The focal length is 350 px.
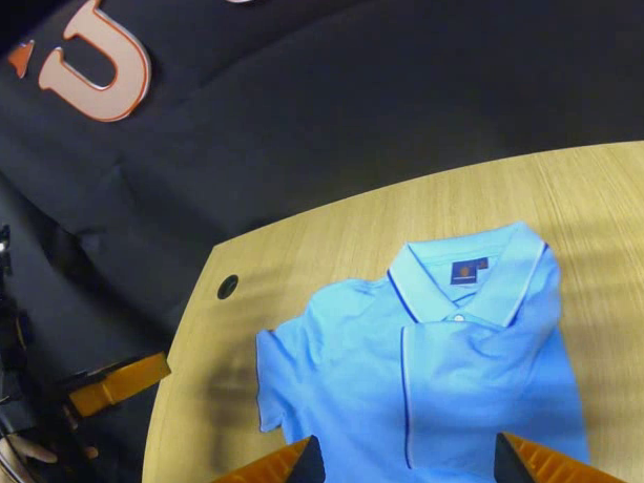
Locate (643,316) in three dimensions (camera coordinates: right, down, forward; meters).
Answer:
(0.268, 0.059, 0.182)

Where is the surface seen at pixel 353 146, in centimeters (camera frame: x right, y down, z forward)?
(3.9, -15.6, 46.8)

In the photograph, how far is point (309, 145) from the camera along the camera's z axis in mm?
472

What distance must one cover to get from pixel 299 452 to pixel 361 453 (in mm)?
182

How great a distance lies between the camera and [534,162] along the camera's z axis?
1.289ft

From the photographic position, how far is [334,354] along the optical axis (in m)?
0.36

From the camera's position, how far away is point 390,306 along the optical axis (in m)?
0.36

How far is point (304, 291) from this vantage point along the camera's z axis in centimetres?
48.0

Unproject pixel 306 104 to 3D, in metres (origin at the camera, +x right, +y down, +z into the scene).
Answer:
(-0.029, -0.200, 0.404)

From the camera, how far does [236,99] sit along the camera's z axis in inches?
15.76

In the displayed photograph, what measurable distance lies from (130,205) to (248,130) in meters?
0.32

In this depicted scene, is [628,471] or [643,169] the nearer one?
[628,471]

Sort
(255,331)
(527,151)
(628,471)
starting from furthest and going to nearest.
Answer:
(255,331) > (527,151) > (628,471)

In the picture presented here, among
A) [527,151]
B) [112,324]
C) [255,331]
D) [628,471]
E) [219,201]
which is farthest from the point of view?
[112,324]

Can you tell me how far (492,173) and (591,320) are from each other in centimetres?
28.1

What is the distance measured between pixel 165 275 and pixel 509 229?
2.242 ft

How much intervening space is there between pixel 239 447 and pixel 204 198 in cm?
46.6

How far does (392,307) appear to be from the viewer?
0.35 m

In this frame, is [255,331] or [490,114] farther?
[255,331]

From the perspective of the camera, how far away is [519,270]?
282mm

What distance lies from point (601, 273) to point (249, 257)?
582mm

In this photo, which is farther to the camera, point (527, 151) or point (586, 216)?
point (527, 151)

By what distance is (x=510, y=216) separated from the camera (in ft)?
1.16
